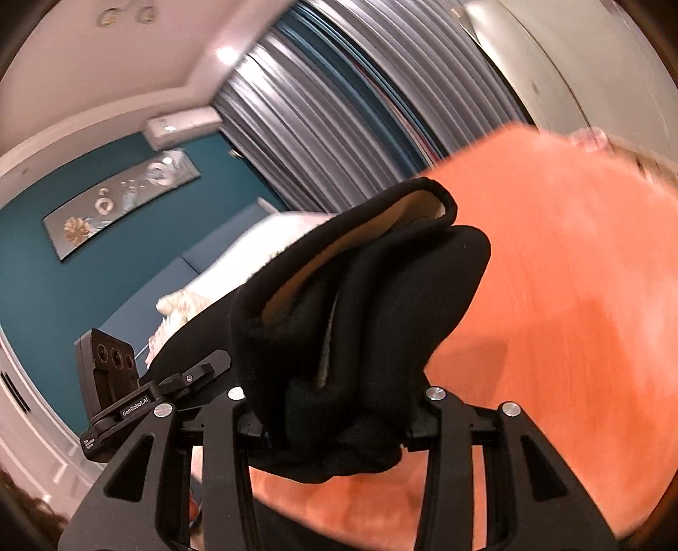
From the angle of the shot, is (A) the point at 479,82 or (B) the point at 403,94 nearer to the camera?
(A) the point at 479,82

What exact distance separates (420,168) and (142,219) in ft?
7.456

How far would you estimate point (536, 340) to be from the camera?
0.266 metres

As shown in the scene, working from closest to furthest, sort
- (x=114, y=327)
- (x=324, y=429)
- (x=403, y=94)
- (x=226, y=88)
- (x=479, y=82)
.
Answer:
(x=324, y=429), (x=114, y=327), (x=479, y=82), (x=403, y=94), (x=226, y=88)

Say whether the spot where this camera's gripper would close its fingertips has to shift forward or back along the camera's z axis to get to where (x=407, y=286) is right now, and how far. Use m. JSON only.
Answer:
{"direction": "back", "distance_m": 0.037}

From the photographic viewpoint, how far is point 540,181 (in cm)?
54.3

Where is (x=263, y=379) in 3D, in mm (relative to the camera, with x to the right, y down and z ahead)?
(-21, 29, 69)

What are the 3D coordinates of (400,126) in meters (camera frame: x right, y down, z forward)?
(0.523, -1.219, 1.824)

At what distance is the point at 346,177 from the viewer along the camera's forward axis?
7.500 ft

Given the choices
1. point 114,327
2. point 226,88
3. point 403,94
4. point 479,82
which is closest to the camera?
point 114,327

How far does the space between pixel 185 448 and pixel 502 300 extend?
0.458m

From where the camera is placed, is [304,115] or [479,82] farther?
[304,115]

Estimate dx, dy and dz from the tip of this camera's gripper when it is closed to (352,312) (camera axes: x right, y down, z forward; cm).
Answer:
(0.4, -2.5, -4.7)

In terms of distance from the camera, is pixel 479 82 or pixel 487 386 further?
pixel 479 82

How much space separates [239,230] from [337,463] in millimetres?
2187

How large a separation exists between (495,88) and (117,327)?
9.818ft

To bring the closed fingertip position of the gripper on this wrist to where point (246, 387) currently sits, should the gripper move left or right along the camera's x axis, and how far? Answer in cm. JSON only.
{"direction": "left", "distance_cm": 2.8}

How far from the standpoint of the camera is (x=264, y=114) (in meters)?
2.146

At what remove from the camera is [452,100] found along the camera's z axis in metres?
1.507

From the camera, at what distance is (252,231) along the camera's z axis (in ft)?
4.683

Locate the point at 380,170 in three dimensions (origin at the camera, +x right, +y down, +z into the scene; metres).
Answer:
(0.389, -0.922, 2.123)

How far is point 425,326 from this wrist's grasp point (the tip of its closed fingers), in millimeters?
55

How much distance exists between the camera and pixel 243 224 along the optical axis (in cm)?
212.7

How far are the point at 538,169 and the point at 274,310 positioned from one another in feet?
2.987

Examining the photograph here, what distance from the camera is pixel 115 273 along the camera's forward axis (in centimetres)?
128.3

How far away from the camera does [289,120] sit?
2.134 metres

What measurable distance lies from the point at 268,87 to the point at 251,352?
2717mm
